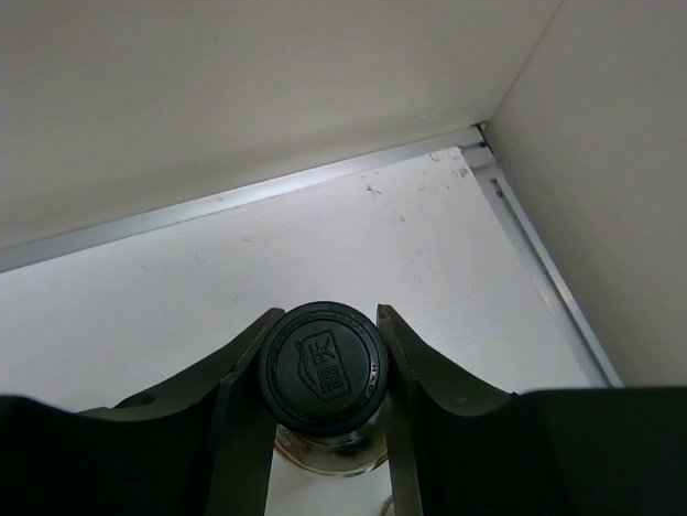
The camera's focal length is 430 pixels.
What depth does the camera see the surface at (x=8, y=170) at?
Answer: about 12.0 in
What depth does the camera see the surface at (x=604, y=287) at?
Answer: about 16.3 in
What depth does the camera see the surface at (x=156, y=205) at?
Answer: about 15.9 in
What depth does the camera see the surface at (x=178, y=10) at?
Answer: about 9.7 in
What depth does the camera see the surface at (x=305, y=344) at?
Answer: about 4.0 in
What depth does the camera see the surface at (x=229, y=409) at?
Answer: about 3.1 in
